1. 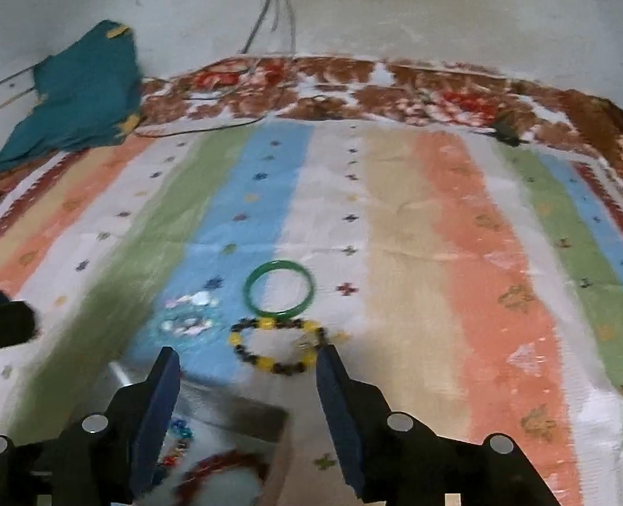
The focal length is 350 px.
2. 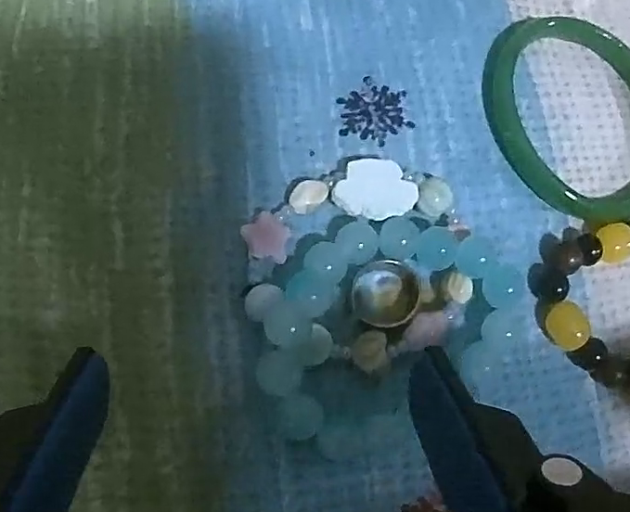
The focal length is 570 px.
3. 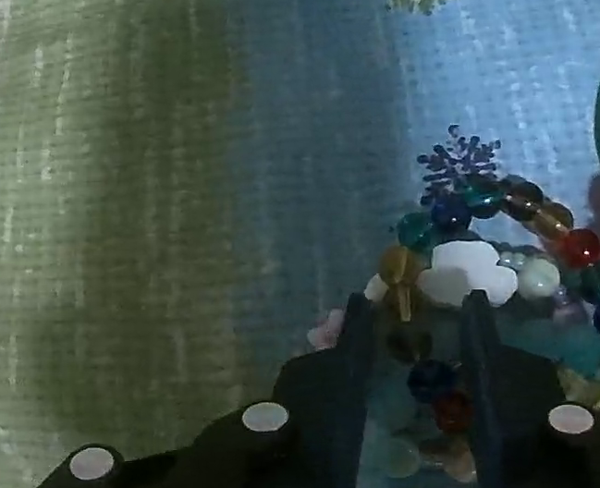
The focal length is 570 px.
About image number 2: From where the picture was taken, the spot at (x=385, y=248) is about 15 cm away.
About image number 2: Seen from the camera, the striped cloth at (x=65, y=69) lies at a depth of 15 cm.
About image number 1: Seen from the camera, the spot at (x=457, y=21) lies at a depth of 76 cm.
